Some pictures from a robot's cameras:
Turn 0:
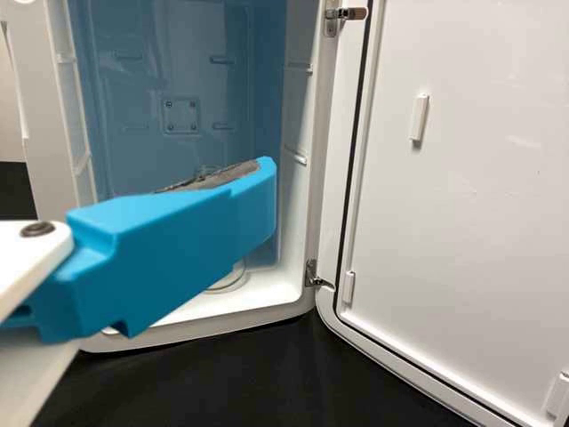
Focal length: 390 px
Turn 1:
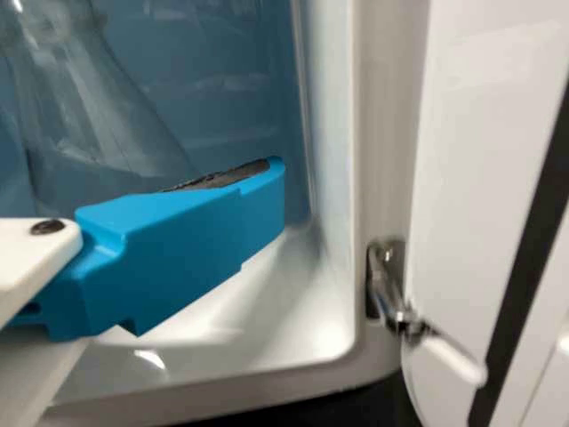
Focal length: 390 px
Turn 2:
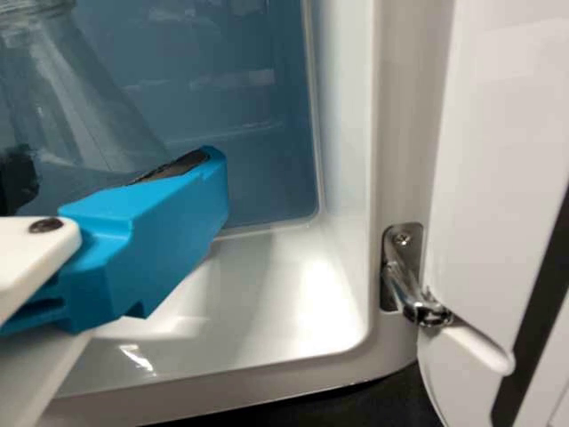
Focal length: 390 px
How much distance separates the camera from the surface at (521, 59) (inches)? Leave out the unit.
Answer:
2.7
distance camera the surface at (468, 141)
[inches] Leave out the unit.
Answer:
3.3
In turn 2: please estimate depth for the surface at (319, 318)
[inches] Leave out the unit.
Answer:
6.1
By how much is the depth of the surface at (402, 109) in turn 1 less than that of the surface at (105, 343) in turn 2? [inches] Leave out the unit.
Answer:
2.5
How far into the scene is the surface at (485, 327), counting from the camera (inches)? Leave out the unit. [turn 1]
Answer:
3.8
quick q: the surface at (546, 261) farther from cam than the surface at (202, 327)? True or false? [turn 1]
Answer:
false
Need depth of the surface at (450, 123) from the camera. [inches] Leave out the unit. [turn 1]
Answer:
3.3
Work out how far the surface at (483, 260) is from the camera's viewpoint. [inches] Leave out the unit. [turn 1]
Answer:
3.5
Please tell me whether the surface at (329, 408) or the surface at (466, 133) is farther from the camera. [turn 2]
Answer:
surface at (329, 408)
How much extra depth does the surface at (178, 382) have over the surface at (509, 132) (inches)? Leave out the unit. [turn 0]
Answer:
4.2
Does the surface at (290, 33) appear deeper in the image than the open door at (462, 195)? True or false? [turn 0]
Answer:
true
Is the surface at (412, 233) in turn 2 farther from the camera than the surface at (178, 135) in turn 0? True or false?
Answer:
false
